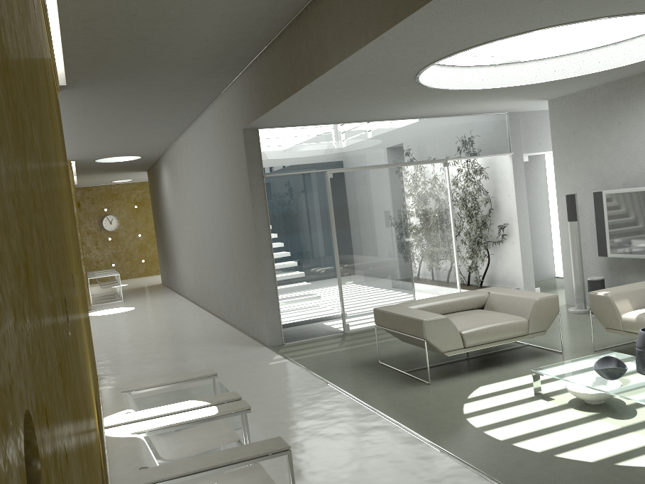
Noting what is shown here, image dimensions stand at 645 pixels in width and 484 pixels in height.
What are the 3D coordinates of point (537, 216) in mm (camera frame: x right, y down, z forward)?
(3230, -378, 9481)

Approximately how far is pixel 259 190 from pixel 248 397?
9.52 ft

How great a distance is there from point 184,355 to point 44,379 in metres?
7.48

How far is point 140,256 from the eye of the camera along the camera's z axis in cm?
2180

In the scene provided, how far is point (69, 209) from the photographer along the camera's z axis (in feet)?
13.0

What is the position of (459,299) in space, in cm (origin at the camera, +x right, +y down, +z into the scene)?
(140, 59, 643)

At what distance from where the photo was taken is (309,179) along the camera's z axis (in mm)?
7976

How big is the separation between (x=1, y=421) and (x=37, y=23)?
2.49 m

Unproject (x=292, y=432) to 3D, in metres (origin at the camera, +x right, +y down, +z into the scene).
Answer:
(-0.22, 1.42, 4.66)

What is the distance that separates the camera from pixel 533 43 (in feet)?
20.0

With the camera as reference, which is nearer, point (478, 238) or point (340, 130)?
point (340, 130)

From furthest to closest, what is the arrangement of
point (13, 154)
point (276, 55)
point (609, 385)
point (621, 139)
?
point (621, 139)
point (276, 55)
point (609, 385)
point (13, 154)

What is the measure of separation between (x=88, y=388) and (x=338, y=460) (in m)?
2.18

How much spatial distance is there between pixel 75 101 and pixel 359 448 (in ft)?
19.2

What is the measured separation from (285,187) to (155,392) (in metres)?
2.97

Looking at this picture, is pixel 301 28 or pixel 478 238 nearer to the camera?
pixel 301 28

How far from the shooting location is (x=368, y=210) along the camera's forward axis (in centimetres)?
823

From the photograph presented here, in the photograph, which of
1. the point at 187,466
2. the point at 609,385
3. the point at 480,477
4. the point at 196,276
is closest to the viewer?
the point at 187,466

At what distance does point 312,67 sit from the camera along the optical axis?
5.30 metres

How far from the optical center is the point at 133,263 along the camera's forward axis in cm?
2171

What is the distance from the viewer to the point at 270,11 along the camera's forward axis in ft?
17.3

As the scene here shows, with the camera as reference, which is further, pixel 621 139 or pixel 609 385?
pixel 621 139

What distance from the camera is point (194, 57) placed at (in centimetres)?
641
